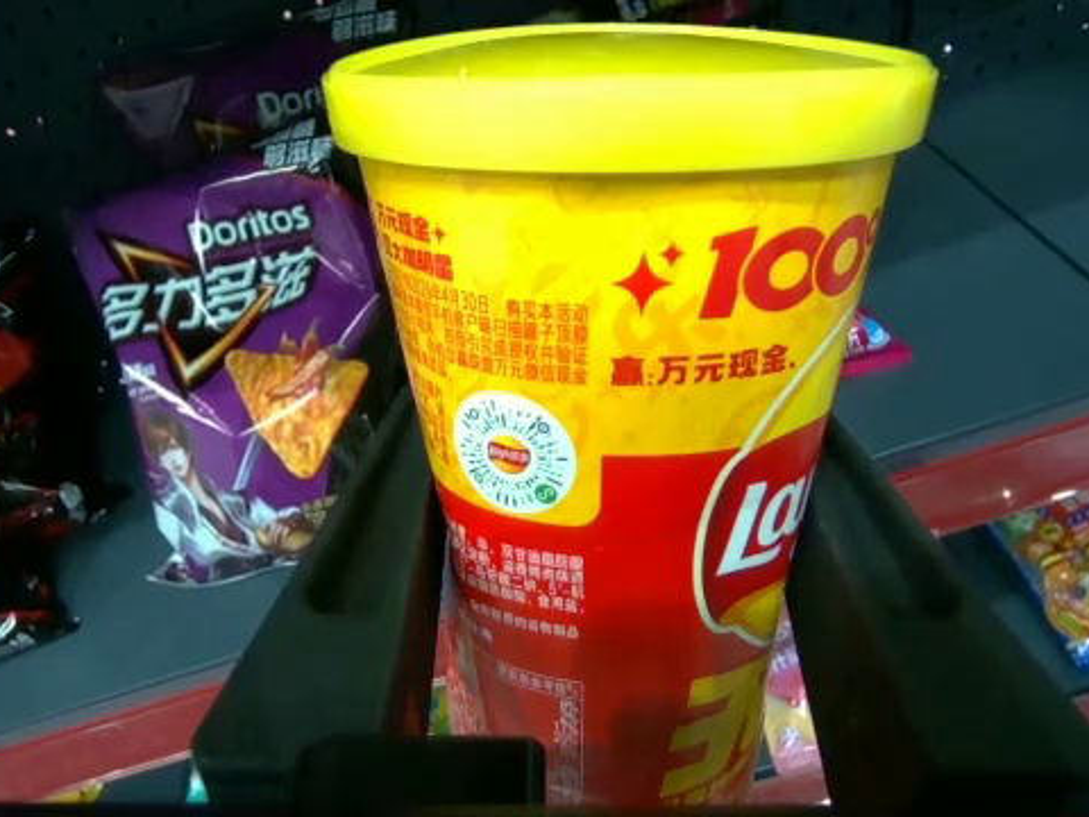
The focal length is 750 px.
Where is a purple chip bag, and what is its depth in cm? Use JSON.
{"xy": [228, 259], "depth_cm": 39.8}
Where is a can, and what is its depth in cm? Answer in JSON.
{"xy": [627, 173], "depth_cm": 5.9}
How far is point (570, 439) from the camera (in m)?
0.074
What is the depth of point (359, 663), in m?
0.071
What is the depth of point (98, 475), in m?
0.542
